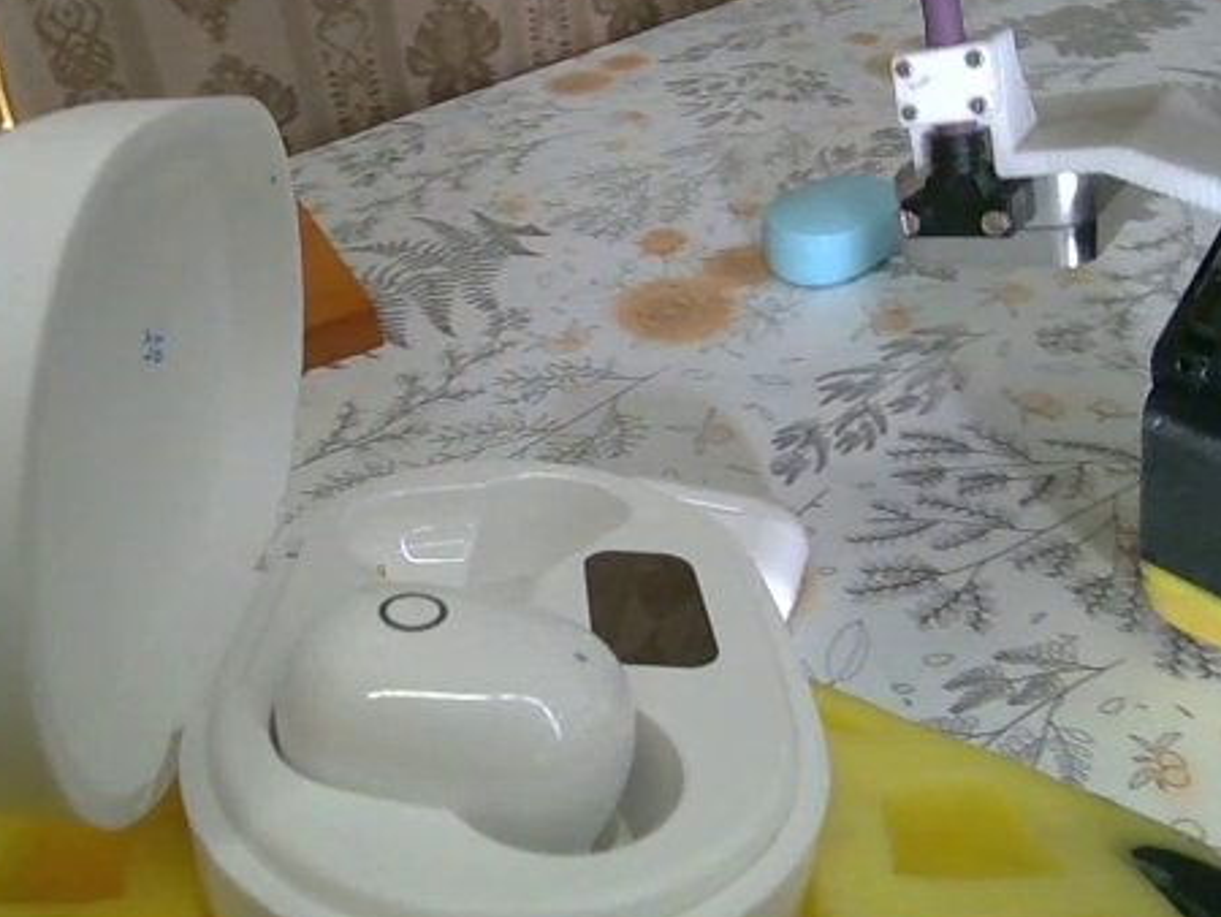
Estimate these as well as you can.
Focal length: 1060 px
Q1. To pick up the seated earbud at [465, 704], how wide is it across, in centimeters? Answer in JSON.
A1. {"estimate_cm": 1.3}

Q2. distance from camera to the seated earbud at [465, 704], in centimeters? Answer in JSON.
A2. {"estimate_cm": 5.7}

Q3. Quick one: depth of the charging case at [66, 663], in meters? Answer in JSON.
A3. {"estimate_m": 0.053}

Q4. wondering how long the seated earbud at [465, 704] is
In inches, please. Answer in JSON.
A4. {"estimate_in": 0.8}

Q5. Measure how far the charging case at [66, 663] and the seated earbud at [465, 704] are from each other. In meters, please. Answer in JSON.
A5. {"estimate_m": 0.021}

